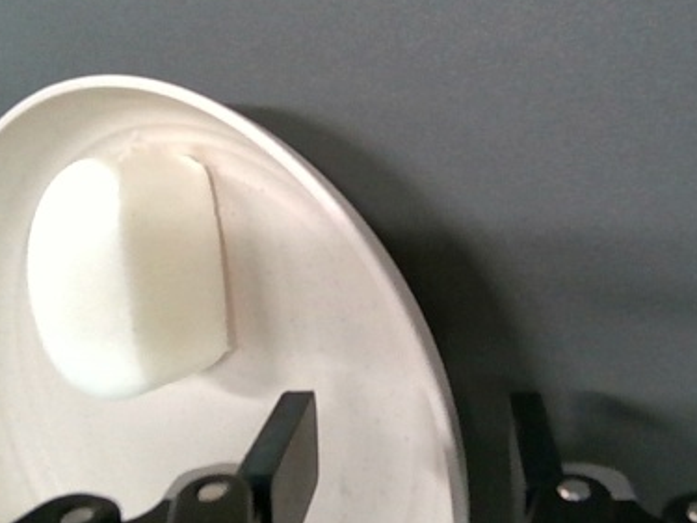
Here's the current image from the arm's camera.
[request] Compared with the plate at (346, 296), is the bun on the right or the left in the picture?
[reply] left
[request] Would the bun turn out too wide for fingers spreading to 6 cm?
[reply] no
